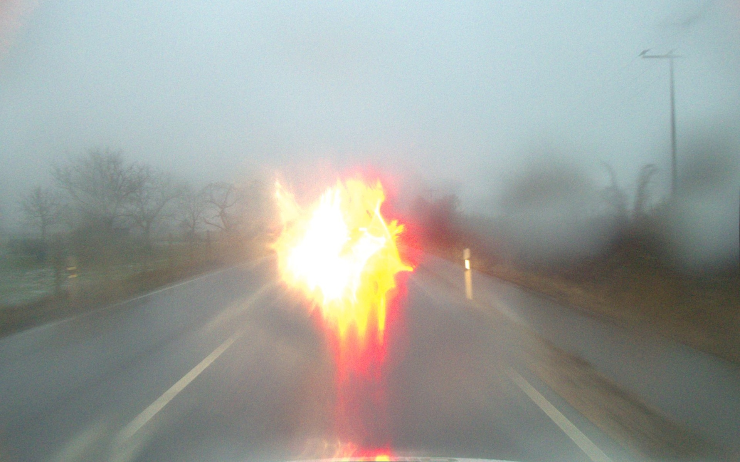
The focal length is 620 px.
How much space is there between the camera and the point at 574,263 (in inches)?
756

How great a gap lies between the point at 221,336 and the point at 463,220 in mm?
37387

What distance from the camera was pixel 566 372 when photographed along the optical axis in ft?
23.3

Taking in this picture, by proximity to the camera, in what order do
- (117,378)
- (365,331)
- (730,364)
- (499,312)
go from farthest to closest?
(365,331) → (499,312) → (730,364) → (117,378)

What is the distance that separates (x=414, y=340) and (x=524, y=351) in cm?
144

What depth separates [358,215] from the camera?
67.5 feet

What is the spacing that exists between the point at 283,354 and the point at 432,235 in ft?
164

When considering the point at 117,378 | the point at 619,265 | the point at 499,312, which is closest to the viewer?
the point at 117,378

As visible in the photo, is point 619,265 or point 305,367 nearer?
point 305,367

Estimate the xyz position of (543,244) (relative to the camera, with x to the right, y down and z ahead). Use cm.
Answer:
(613, 59, 2276)

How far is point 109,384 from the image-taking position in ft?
20.4

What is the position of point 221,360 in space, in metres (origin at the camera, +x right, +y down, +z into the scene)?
(-1.82, 1.50, 7.34)

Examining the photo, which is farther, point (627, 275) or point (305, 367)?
point (627, 275)

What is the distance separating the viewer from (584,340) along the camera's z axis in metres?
9.36

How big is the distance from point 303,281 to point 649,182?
32.5 ft

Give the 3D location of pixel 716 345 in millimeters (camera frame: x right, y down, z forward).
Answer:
(4950, 1641, 9051)

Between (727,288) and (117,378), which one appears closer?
(117,378)

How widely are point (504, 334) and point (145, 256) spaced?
21.8 m

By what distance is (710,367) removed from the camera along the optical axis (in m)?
7.71

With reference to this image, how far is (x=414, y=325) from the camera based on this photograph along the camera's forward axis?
32.3ft

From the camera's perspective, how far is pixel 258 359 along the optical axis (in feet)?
23.2

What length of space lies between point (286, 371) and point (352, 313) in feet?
44.4

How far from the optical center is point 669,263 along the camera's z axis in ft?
49.1
